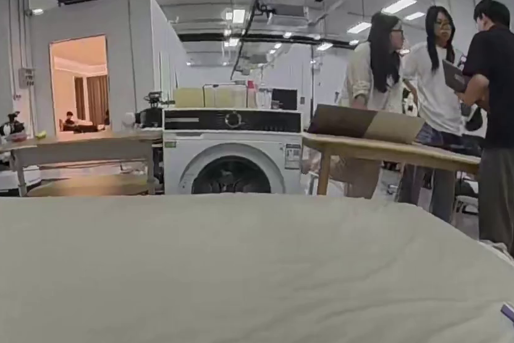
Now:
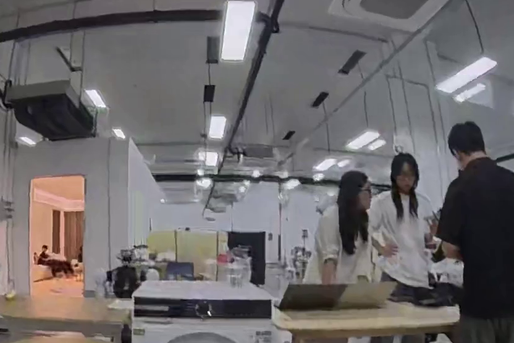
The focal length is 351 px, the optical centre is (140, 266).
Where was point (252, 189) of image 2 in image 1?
[284, 51]
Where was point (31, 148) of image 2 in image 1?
[47, 16]
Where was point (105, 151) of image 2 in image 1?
[126, 9]
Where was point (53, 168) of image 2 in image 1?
[72, 31]
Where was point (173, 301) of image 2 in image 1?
[203, 112]
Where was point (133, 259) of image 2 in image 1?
[161, 101]
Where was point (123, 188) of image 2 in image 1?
[147, 45]
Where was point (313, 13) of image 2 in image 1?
out of view
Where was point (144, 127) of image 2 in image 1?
out of view
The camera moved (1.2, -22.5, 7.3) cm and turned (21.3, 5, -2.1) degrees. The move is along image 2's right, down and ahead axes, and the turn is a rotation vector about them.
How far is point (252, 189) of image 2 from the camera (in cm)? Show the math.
Match in image 1: (284, 51)
Lens distortion: too large to triangulate
Depth by eye ≈ 817.9 cm
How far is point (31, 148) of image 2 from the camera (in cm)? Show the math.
Match in image 1: (47, 16)
Lens distortion: too large to triangulate
Depth by eye ≈ 646.2 cm
